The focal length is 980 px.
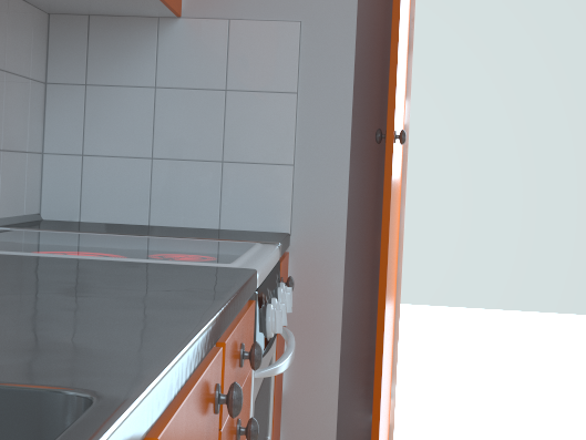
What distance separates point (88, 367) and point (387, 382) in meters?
2.29

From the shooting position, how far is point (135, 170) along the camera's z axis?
257 cm

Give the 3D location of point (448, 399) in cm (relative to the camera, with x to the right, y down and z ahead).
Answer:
(149, 172, 963)

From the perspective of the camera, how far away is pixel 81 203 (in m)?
2.58

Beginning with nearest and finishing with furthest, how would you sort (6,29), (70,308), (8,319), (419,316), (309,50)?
1. (8,319)
2. (70,308)
3. (6,29)
4. (309,50)
5. (419,316)

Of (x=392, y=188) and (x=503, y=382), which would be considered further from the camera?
(x=503, y=382)

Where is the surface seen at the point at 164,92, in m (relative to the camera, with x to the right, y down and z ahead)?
(-0.34, -0.33, 2.55)

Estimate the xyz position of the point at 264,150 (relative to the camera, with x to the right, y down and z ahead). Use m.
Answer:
(-0.08, -0.18, 2.55)

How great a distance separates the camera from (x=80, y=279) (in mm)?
1302

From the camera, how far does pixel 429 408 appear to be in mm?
9208

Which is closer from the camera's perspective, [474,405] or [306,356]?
[306,356]

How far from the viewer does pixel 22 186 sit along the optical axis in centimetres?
244

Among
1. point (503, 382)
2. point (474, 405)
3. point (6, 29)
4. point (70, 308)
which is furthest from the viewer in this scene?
point (503, 382)

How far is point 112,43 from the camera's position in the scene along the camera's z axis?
8.38ft

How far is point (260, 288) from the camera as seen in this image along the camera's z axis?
5.45 feet

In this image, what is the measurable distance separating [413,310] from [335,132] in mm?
13552

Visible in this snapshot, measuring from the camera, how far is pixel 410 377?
1058cm

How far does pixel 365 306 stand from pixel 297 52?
4.01 ft

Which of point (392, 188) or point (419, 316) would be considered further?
point (419, 316)

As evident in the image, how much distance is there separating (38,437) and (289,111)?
1917mm

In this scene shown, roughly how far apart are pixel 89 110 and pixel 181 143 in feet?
0.86

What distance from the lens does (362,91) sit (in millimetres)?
3442

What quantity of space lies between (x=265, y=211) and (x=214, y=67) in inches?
15.7
